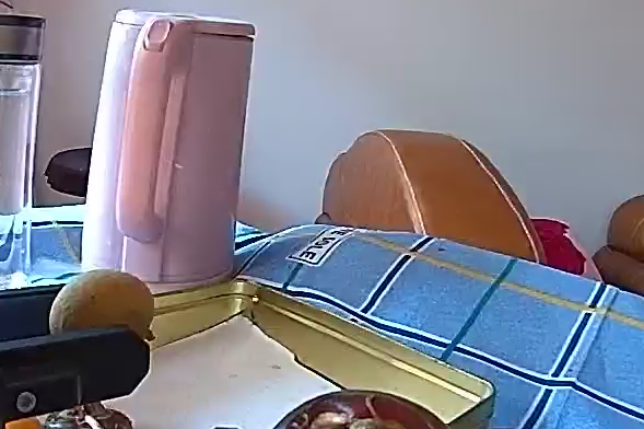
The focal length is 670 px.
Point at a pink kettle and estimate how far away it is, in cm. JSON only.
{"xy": [172, 114], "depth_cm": 47.0}
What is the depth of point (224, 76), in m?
0.514
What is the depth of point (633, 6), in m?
2.515
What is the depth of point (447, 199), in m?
1.438
